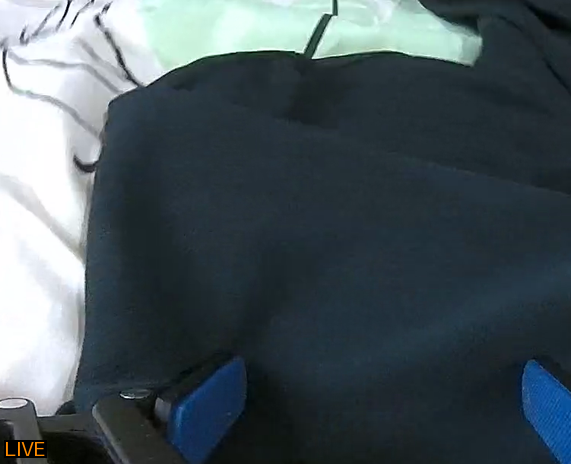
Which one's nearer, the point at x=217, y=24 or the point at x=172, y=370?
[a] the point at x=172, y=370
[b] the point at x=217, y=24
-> a
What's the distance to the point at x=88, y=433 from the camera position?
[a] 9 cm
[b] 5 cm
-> a
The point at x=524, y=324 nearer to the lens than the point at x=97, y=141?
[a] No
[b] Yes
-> b
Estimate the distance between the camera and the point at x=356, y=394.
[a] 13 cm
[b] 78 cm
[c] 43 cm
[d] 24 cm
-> a
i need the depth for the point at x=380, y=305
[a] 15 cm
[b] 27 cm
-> a
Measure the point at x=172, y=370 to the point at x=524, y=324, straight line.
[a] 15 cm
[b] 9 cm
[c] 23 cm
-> b
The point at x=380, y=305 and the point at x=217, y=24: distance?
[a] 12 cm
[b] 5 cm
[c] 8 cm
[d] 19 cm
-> d
